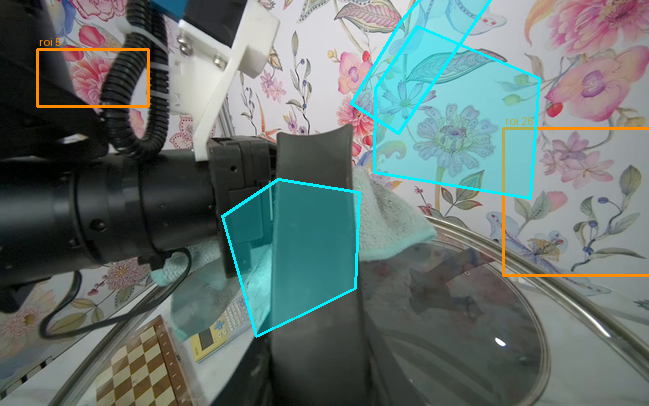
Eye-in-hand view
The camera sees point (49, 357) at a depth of 20 in.
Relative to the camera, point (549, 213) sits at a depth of 18 in.
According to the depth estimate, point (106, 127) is 4 in from the camera.
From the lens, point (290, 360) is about 3 in away.
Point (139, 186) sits 4 in from the camera.
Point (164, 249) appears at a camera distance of 5 in.
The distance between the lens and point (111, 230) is 4 in.
